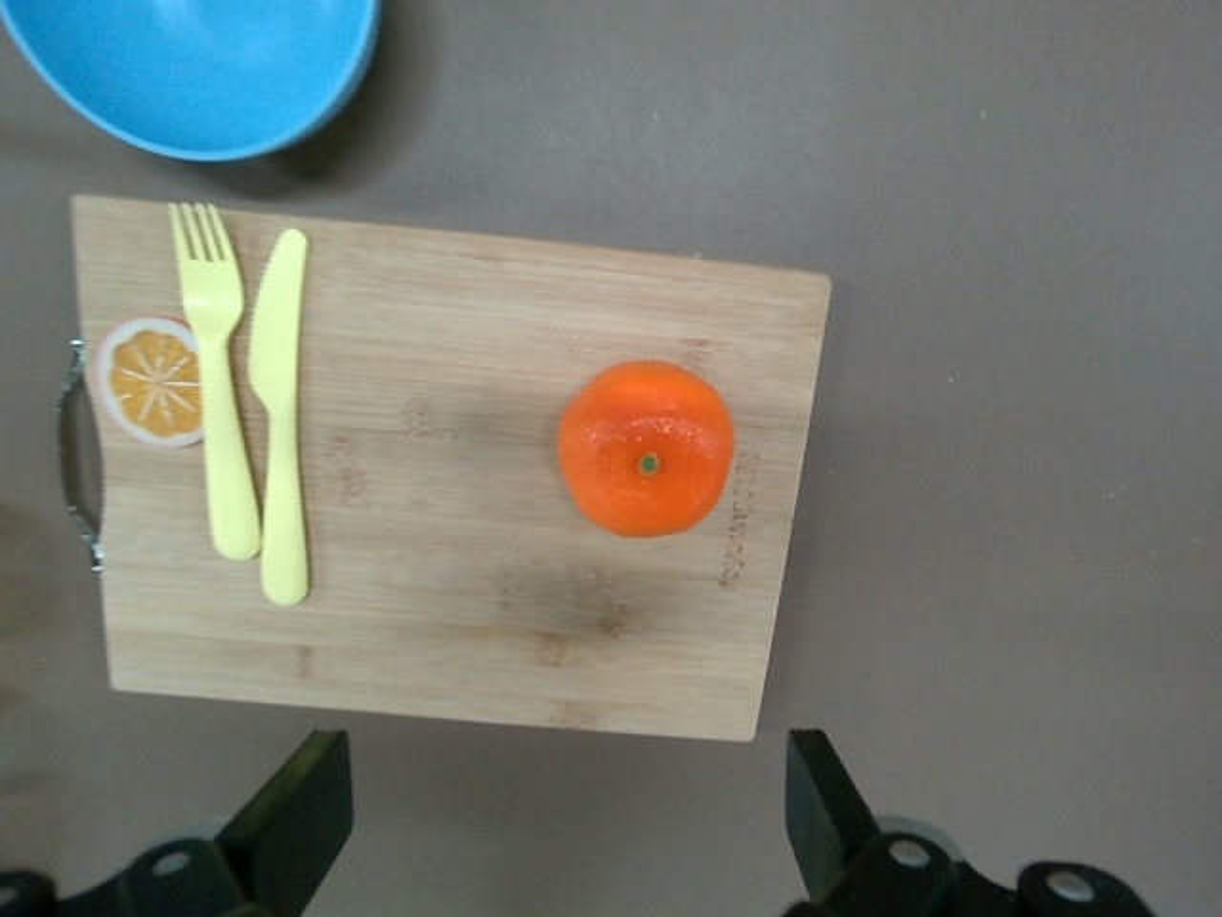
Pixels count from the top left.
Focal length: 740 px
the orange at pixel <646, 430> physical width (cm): 7.0
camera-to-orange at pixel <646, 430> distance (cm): 28.7
